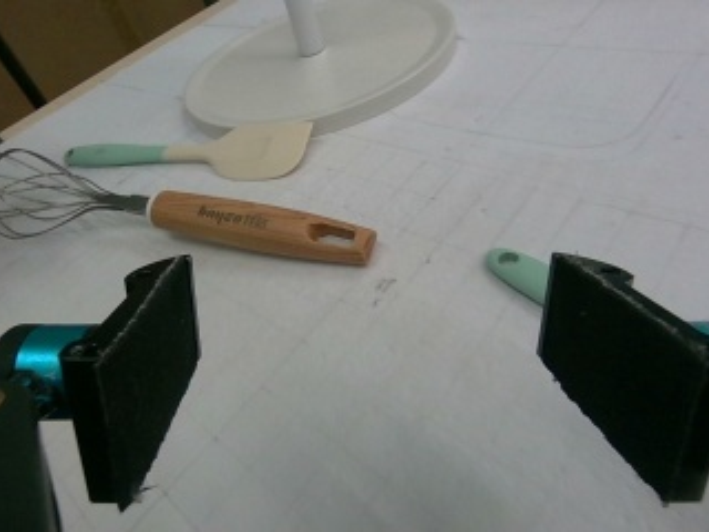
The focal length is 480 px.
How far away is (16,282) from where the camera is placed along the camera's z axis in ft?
0.859

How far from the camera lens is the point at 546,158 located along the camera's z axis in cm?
23.6

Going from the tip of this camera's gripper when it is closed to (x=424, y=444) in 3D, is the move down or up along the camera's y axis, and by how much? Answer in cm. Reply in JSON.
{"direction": "down", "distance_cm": 5.0}

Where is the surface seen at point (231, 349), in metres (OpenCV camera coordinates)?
(-0.051, 0.034, 0.196)

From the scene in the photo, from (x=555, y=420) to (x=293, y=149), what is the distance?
0.195m

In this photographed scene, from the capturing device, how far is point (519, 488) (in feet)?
0.456

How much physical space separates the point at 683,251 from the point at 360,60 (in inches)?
9.19

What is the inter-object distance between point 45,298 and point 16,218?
10.8cm

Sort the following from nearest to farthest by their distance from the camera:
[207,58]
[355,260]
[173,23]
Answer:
[355,260]
[207,58]
[173,23]

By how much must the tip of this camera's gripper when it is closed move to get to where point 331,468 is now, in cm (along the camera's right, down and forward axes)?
(-0.8, 5.8, 4.0)

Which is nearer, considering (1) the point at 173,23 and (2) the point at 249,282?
(2) the point at 249,282

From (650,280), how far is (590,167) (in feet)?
0.226

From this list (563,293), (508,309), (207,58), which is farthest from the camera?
(207,58)

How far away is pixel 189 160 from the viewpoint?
0.307 metres

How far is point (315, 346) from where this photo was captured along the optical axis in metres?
0.187

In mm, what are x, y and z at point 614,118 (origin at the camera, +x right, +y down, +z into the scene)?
(127, -72, 245)

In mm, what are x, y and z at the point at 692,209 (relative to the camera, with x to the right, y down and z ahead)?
(131, -22, 195)

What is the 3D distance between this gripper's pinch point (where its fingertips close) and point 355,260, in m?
0.097

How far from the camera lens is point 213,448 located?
16.6 cm

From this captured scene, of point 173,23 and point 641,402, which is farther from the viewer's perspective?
point 173,23

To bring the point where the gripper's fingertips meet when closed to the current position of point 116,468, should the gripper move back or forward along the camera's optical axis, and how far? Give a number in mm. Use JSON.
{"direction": "back", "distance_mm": 47}

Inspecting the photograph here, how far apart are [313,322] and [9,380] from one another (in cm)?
13.3

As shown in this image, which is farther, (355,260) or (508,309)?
(355,260)

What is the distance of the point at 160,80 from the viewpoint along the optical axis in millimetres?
429

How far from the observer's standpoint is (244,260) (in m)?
0.231

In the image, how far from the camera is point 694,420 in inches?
2.64

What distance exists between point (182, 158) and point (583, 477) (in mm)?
276
